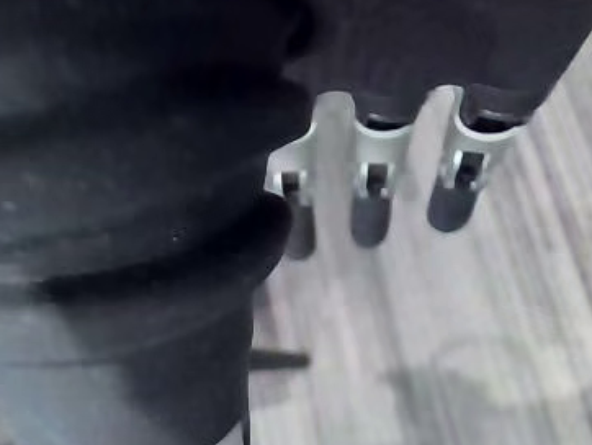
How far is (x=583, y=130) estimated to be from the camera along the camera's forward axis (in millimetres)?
606

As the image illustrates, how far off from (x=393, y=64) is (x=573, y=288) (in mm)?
576

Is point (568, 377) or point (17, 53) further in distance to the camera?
point (568, 377)

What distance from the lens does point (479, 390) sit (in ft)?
1.89

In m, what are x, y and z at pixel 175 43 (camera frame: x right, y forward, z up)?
(-0.010, 0.048, 0.016)

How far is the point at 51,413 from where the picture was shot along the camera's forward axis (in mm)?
57

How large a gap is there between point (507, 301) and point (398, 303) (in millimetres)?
142

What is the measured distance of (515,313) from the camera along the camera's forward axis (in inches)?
22.88

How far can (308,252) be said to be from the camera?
0.17 meters

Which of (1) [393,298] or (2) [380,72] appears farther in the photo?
(1) [393,298]

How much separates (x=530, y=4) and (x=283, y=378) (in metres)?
0.70

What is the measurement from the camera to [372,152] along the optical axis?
143 mm

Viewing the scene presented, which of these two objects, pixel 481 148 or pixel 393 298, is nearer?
pixel 481 148

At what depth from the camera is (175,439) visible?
62 mm

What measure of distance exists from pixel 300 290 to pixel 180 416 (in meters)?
0.69

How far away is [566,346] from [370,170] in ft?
1.68

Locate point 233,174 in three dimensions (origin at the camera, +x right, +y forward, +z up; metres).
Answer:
(-0.007, 0.057, 0.005)

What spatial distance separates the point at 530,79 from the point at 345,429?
0.64 metres

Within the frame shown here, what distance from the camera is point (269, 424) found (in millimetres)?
714

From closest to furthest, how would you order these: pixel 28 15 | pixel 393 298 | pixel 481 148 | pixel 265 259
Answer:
pixel 28 15
pixel 265 259
pixel 481 148
pixel 393 298

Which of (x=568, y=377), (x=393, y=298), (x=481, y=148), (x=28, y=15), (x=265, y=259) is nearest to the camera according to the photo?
(x=28, y=15)

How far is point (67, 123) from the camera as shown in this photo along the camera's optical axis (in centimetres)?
4.6

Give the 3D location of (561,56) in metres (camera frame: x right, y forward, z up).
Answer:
(0.047, 0.091, 0.029)
